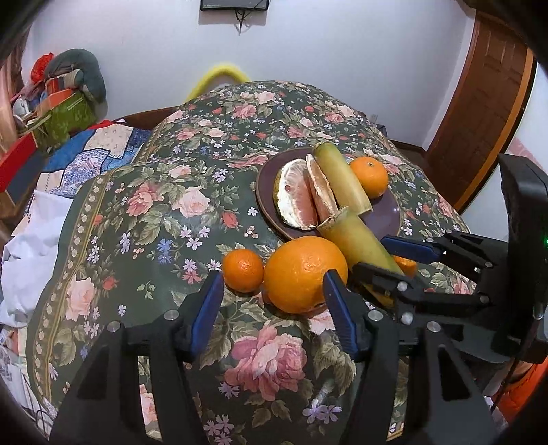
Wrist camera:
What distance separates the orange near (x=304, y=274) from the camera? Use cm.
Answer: The orange near (x=304, y=274) is at a depth of 13.7 centimeters.
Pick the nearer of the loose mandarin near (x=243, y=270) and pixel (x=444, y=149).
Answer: Out of the loose mandarin near (x=243, y=270) and pixel (x=444, y=149), closest to the camera is the loose mandarin near (x=243, y=270).
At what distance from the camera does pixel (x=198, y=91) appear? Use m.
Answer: Pixel (x=198, y=91) lies at roughly 1.143 meters from the camera.
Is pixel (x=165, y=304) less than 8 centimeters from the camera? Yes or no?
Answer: No.
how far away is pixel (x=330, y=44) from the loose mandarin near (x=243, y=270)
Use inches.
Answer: Going straight from the loose mandarin near (x=243, y=270) to pixel (x=330, y=44) covers 61.7 inches.
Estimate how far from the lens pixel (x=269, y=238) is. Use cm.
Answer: Along the camera's viewing axis, pixel (x=269, y=238) is 21.6 centimeters out.
